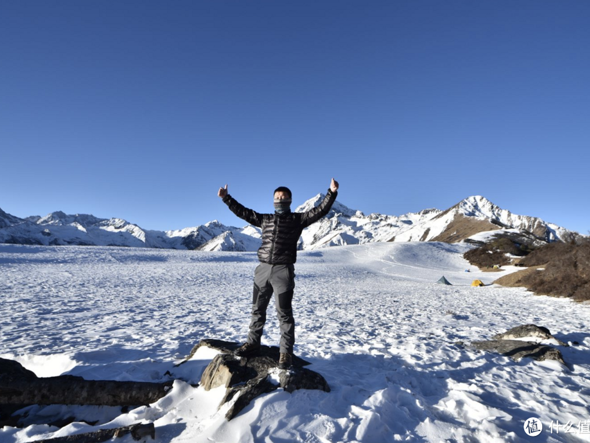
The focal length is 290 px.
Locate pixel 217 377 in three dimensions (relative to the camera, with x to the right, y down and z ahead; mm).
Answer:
(-1126, 2278, 4323)

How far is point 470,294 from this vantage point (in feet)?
66.8

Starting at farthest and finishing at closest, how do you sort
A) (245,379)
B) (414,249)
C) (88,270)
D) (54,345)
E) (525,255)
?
(414,249) > (525,255) > (88,270) > (54,345) > (245,379)

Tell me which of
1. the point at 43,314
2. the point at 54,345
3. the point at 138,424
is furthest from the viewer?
the point at 43,314

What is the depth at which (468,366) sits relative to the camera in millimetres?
5905

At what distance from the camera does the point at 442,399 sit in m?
4.40

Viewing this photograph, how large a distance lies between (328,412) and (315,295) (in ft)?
50.3

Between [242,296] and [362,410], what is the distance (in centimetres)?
1457

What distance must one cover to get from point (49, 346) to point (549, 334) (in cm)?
1271

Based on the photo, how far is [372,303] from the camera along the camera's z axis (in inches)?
618

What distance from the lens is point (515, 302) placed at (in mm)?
16121

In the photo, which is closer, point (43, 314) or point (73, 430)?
point (73, 430)

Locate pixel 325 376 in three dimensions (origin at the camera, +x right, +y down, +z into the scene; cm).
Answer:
(53, 269, 509)

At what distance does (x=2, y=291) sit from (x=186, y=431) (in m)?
17.9

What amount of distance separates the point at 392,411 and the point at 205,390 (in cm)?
263

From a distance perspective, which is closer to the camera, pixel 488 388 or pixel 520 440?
pixel 520 440

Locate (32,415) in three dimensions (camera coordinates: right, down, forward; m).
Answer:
(-3.41, 2.53, 3.93)

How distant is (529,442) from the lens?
3311 millimetres

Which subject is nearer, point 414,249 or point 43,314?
point 43,314

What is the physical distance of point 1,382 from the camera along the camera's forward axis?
3894 millimetres

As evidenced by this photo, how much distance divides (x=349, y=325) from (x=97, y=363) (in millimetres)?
7195

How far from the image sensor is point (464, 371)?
5661 mm

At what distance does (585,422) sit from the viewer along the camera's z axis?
376 cm
